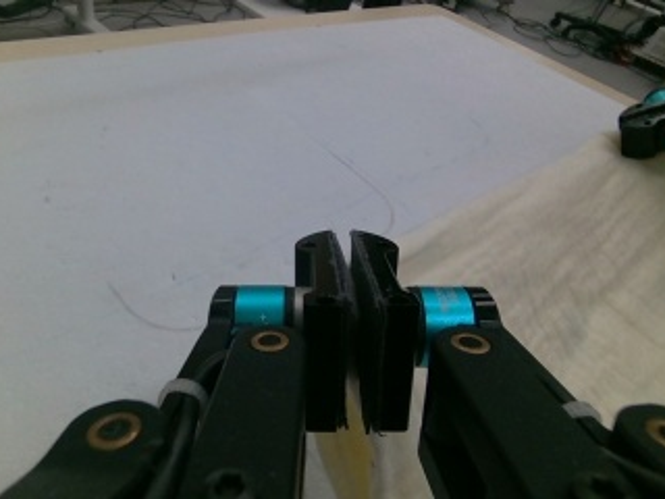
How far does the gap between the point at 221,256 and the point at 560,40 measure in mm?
3489

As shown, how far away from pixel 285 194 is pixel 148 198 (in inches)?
2.64

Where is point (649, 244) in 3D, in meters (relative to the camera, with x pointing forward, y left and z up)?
(0.265, -0.176, 0.003)

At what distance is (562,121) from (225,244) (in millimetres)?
314

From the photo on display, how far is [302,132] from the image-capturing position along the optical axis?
0.278 metres

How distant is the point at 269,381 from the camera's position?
61 millimetres

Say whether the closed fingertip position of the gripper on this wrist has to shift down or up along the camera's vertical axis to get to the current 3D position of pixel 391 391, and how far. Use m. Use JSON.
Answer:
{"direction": "down", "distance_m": 0.018}

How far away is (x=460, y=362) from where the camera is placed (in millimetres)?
68

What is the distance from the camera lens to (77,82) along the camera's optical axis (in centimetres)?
26.1

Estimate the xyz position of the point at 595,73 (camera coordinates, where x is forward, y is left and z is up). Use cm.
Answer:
(268.2, -149.3, 100.4)

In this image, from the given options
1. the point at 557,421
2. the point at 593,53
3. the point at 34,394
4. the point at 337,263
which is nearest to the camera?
the point at 557,421

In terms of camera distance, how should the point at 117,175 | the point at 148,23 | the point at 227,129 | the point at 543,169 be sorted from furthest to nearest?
the point at 148,23 → the point at 543,169 → the point at 227,129 → the point at 117,175

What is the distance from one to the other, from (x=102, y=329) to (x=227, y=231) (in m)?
0.069

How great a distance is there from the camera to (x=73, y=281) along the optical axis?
0.538 feet

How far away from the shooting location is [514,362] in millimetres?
68

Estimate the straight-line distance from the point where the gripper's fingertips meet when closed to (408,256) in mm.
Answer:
109

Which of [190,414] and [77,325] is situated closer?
[190,414]

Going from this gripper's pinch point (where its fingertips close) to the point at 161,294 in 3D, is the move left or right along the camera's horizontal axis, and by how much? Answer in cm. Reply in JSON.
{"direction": "left", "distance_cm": 6.7}

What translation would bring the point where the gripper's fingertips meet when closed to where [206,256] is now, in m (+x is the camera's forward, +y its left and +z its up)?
(0.075, 0.054, 0.004)

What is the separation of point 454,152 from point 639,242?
11.5cm

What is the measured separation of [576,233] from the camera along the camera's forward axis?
25.7 cm

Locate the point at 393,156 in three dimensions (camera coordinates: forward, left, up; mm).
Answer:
(281, -37, 57)

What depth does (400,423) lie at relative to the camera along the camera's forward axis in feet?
0.268

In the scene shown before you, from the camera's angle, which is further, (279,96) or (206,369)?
(279,96)

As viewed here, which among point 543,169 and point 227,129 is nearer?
point 227,129

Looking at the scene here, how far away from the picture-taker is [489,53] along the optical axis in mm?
471

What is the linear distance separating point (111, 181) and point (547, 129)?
31.9cm
